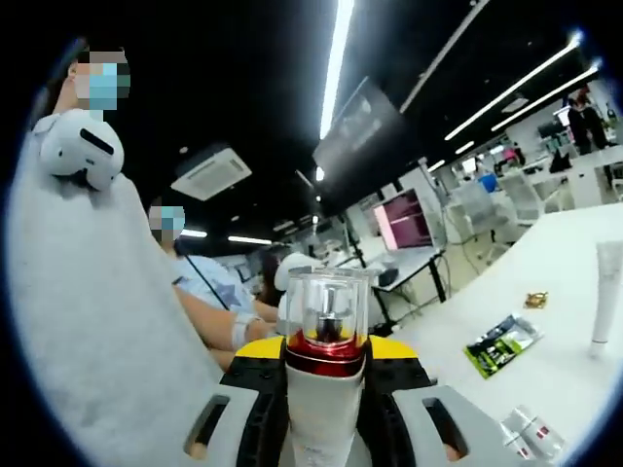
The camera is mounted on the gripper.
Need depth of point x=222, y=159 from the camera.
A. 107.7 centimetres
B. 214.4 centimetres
B
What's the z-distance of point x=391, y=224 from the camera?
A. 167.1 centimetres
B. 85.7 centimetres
B
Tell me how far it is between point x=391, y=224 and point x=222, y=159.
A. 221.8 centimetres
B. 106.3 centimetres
A
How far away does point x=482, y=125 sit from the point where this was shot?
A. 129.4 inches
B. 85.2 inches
A
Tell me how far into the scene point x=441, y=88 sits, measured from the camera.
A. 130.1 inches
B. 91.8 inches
B
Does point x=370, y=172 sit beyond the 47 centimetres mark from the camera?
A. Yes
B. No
A
